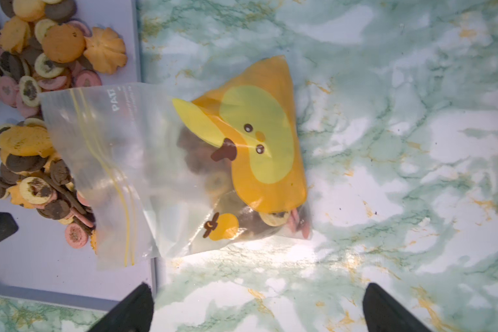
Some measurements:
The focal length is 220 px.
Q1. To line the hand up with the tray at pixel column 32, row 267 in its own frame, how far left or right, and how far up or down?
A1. left by 304 mm / down by 155 mm

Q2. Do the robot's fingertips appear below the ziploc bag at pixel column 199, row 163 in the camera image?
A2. yes

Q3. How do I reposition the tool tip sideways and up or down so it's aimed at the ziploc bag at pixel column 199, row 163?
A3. left by 45 mm / up by 13 mm

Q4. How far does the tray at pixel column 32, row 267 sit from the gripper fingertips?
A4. about 373 mm

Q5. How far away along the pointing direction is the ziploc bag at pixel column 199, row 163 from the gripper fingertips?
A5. about 102 mm

